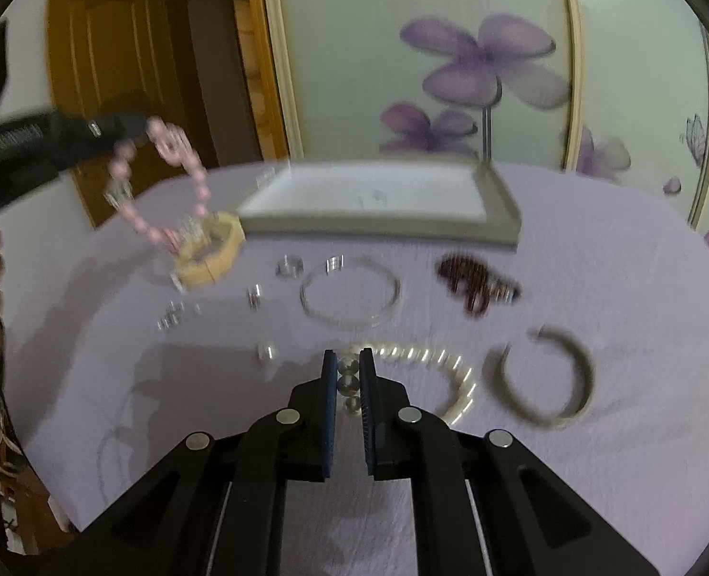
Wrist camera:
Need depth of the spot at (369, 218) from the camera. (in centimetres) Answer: Estimated at 24.7 cm.
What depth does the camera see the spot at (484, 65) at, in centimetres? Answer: 53.7 cm or so.
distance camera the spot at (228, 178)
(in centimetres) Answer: The spot at (228, 178) sits about 48.1 cm away.
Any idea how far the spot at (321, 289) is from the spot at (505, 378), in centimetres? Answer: I get 14.2 cm.
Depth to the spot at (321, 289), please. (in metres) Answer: 0.220 m from the camera.
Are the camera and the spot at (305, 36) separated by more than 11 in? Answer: Yes.
